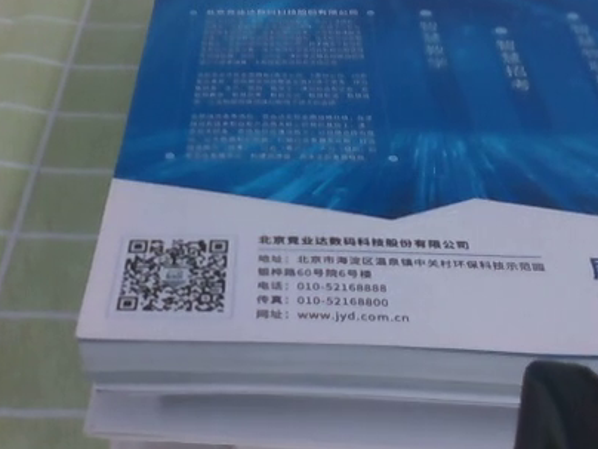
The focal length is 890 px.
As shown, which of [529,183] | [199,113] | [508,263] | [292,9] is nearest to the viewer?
[508,263]

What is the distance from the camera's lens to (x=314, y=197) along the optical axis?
0.832 feet

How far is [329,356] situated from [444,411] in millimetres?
48

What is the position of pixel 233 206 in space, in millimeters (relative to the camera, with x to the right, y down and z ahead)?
(-18, -5, 249)

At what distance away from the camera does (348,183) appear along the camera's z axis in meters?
0.259

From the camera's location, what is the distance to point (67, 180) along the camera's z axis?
35.0 cm

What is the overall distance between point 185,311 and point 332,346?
0.121 feet

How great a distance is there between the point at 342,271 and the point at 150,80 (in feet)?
0.359

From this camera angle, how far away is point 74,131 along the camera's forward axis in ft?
1.234

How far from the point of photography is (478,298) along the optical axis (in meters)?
0.225

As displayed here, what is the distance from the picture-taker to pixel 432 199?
254mm

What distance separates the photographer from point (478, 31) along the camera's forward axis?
0.328 m

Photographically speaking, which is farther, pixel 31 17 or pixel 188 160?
pixel 31 17

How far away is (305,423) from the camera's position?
0.794 feet

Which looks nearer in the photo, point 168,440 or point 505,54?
point 168,440

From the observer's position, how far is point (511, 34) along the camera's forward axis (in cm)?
32.7

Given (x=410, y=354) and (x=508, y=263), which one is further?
(x=508, y=263)

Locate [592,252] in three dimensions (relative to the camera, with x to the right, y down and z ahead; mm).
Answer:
(76, 7, 239)

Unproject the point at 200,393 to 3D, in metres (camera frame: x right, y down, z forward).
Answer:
(-0.025, 0.043, 0.224)

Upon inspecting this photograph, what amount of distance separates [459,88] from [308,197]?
0.254 ft

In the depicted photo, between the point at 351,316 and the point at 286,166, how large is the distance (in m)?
0.062

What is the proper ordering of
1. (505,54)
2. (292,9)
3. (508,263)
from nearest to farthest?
(508,263) → (505,54) → (292,9)
